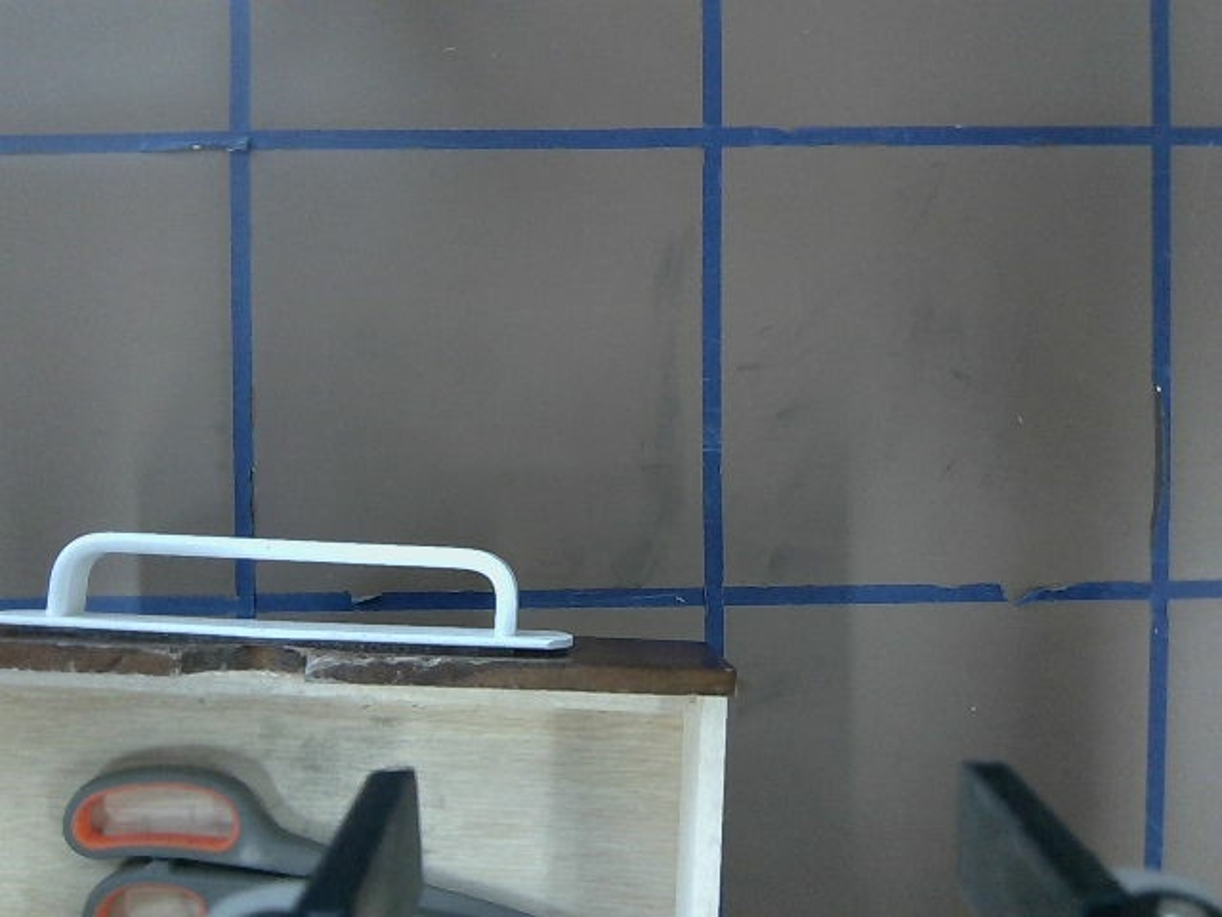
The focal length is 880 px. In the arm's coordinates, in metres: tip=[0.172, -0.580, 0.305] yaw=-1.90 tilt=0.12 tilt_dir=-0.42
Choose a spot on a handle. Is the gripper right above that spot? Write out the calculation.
Handle: pixel (69, 574)
Where the gripper would land: (634, 581)
Error right in the image ≈ -0.210 m
Error up in the image ≈ 0.023 m
Image right, in the arm's axes = (cos(yaw), sin(yaw)) = (cos(-1.90), sin(-1.90)) = (-0.323, -0.946)
Image up, in the arm's axes = (-sin(yaw), cos(yaw)) = (0.946, -0.323)
Move = error right × image right + error up × image up = -0.210 × (-0.323, -0.946) + 0.023 × (0.946, -0.323) = (0.090, 0.191) m
Goal = tip + move = (0.172, -0.580) + (0.090, 0.191) = (0.262, -0.389) m
Length of the move = √(0.090² + 0.191²) = 0.211 m
Lined up (within 0.02 m)? 0.211 ≥ 0.02, so no
